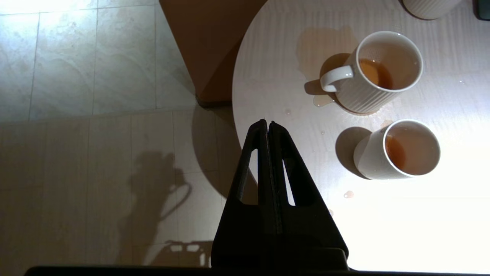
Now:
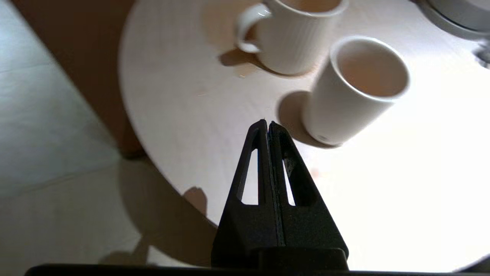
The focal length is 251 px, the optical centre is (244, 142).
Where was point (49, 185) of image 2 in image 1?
[141, 113]
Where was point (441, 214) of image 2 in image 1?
[433, 249]
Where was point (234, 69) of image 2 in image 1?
[314, 97]
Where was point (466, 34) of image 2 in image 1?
out of view
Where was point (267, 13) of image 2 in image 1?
[350, 74]
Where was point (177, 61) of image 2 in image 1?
[273, 82]
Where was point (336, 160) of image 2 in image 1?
[369, 189]
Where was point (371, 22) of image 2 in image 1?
[454, 68]
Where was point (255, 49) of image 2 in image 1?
[335, 90]
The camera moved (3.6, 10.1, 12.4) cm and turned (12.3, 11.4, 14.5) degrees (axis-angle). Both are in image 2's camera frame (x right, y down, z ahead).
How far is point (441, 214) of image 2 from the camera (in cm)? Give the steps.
Match in image 1: (433, 249)
Lens distortion: small
With the camera's turn undone = (433, 249) rotated by (-12.3, -11.4, -14.5) degrees = (403, 254)
Parallax in y = 254 - 214 = 40 px
Pixels from centre = 254 - 142 = 112 px
Depth = (focal length * move down - pixels from centre * move ahead) / parallax = (251 * 10.1 - 112 * 12.4) / 40 = (2535.1 - 1388.8) / 40 = 1146.3 / 40 = 28.7 cm
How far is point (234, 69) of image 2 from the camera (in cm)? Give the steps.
Match in image 1: (314, 97)
Lens distortion: small
With the camera's turn undone = (314, 97) rotated by (-12.3, -11.4, -14.5) degrees = (256, 142)
Parallax in y = 142 - 69 = 73 px
Pixels from centre = 142 - 142 = 0 px
Depth = (focal length * move down - pixels from centre * move ahead) / parallax = (251 * 10.1 - 0 * 12.4) / 73 = (2535.1 - 0) / 73 = 2535.1 / 73 = 34.7 cm
